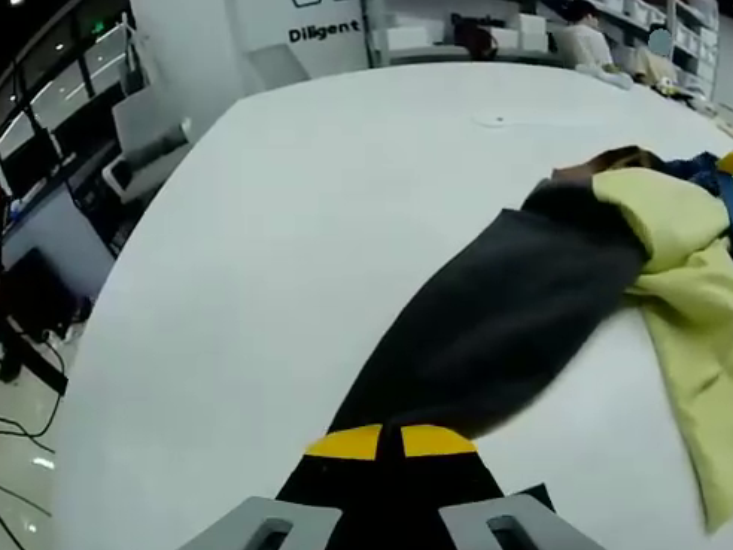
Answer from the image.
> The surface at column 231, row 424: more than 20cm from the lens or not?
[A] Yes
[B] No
[B] No
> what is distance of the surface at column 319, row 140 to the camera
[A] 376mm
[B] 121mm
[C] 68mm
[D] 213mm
[A] 376mm
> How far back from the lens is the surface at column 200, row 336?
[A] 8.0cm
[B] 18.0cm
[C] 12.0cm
[B] 18.0cm
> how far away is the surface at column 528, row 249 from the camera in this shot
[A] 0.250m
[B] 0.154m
[B] 0.154m
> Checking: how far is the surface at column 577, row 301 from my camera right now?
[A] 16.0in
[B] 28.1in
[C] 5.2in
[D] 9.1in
[C] 5.2in
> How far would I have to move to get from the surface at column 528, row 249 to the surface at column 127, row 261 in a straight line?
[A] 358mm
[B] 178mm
[A] 358mm
